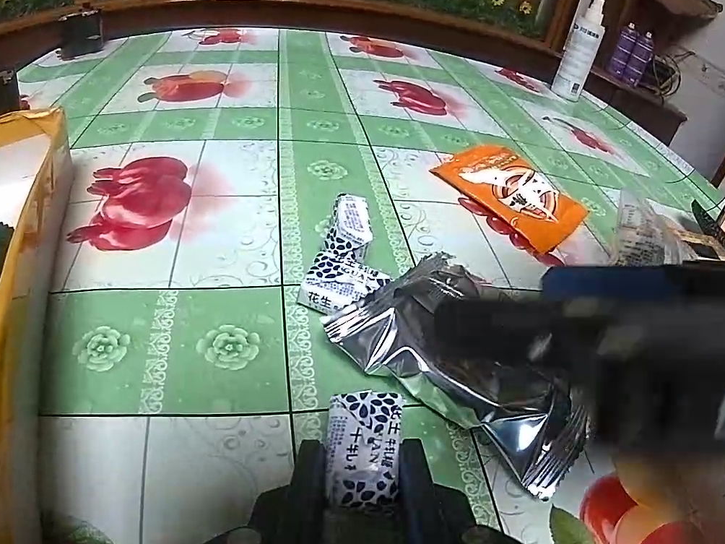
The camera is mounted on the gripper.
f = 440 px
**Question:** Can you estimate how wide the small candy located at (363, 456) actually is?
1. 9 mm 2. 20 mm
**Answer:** 2.

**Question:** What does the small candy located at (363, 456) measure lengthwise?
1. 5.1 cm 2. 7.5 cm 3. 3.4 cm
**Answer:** 3.

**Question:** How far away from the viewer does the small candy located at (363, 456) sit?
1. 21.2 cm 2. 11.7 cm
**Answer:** 2.

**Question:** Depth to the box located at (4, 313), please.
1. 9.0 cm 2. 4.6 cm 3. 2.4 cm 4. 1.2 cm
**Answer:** 1.

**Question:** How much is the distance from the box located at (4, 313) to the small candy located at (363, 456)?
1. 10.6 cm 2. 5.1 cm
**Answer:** 1.

